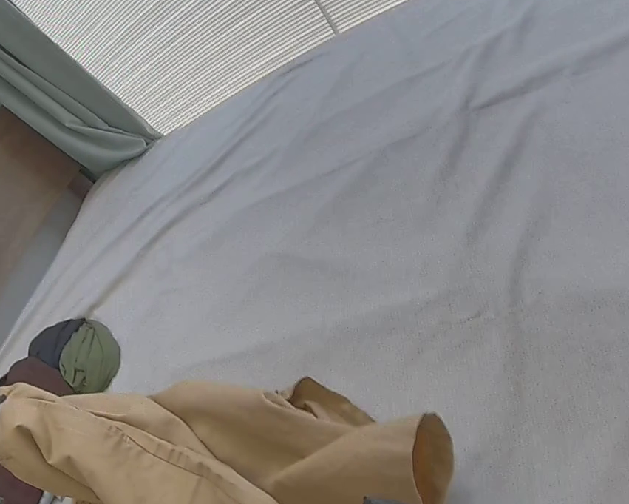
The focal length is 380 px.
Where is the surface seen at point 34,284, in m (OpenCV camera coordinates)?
(-0.865, 0.081, 0.979)

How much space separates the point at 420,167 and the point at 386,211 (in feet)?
0.26

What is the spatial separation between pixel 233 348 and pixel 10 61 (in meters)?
1.25

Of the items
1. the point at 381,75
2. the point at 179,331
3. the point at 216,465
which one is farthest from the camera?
the point at 381,75

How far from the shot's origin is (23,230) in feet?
3.27

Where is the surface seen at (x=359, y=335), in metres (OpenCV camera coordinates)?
(0.044, 0.076, 0.361)

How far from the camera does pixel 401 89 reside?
65.1cm

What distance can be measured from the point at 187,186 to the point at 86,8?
0.80 meters

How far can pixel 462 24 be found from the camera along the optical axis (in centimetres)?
72.8

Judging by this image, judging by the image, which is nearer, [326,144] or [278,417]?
[278,417]

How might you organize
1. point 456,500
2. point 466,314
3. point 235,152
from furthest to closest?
point 235,152
point 466,314
point 456,500

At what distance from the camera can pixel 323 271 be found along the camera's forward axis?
444mm

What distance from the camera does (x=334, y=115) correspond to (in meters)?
0.70

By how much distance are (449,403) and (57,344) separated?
1.967ft

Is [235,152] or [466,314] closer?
[466,314]

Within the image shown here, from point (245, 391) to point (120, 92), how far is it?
1.29m

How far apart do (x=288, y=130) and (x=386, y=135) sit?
245mm

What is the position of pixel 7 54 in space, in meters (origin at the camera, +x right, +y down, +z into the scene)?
(-0.930, -0.703, 0.922)

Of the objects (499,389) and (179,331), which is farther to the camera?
(179,331)

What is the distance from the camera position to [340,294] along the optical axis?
0.41 metres

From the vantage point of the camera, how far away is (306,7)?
1.12 metres

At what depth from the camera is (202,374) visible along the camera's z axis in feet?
1.35

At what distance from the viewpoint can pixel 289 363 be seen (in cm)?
37.4
